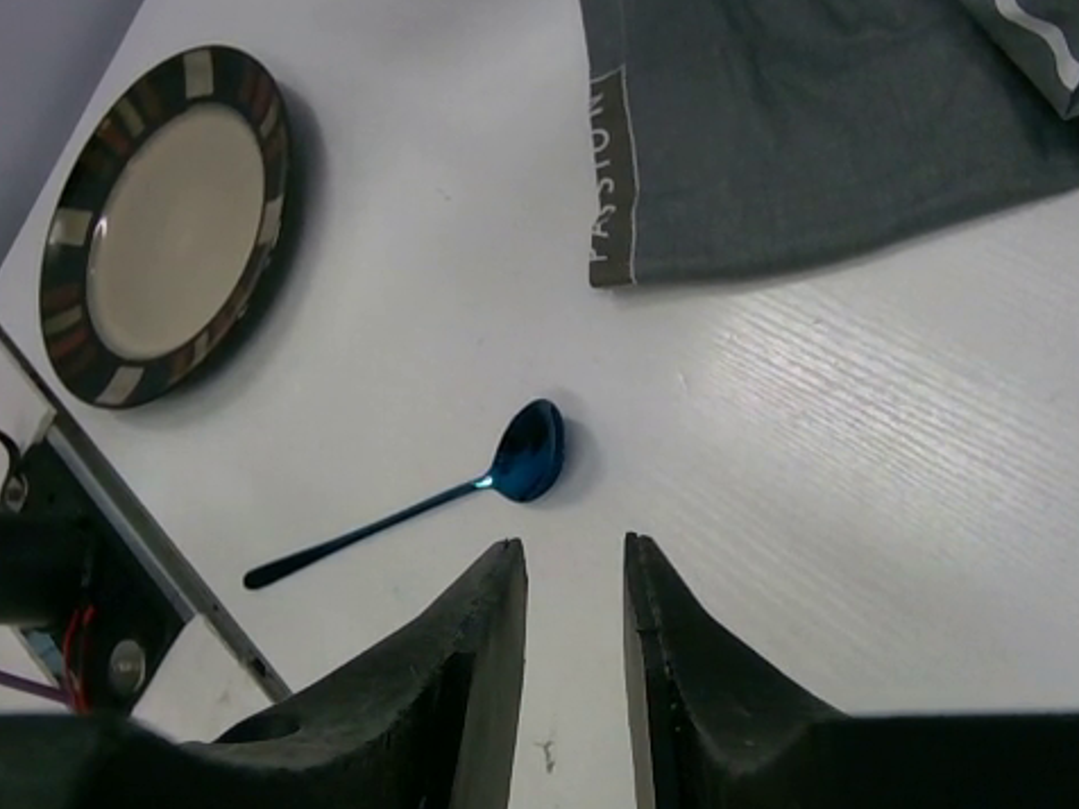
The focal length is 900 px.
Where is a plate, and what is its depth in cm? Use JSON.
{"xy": [164, 230], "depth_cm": 54.5}
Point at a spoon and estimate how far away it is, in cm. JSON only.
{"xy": [527, 465], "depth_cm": 37.0}
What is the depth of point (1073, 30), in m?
0.269
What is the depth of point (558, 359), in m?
0.388
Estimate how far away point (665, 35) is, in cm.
39.3
